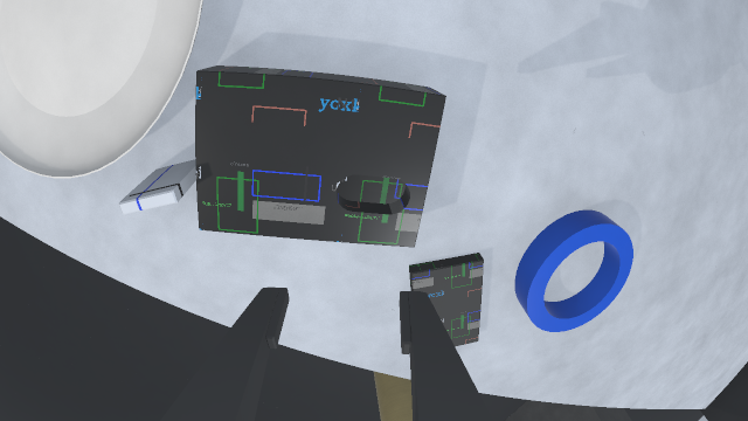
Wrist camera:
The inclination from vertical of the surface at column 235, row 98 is 90°.
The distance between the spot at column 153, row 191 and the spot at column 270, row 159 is 2.6 inches.
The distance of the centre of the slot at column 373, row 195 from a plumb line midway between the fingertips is 0.9 inches.
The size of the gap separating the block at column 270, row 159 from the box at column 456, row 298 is 1.4 inches.
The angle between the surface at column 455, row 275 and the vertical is 90°.
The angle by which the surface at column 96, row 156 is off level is 34°.
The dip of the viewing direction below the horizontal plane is 63°.
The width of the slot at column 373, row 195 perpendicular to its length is 0.8 inches.
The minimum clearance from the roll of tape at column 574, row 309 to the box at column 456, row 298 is 1.3 inches.
